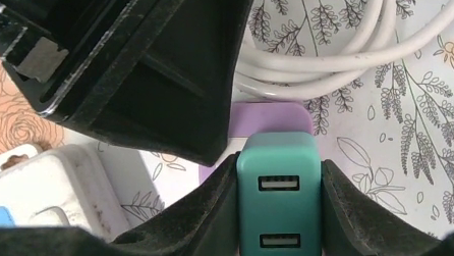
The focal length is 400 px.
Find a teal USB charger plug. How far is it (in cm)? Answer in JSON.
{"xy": [279, 214], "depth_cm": 11.4}
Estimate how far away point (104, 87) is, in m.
0.09
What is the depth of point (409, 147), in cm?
19.6
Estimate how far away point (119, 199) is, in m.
0.20
